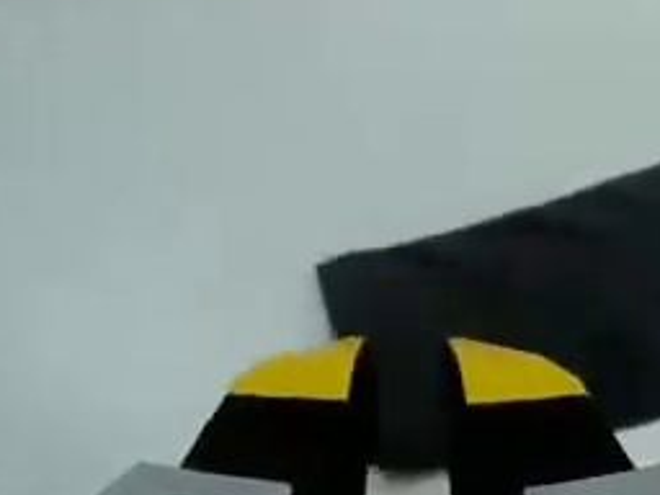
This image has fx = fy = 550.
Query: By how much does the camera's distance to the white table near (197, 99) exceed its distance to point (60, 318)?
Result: About 10.4cm
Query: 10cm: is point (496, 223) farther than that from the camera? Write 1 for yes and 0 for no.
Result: 1
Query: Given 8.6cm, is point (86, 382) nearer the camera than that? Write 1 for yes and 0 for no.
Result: 0
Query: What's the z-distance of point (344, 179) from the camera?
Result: About 24.0cm
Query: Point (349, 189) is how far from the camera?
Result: About 23.5cm
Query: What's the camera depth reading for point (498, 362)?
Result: About 10.2cm
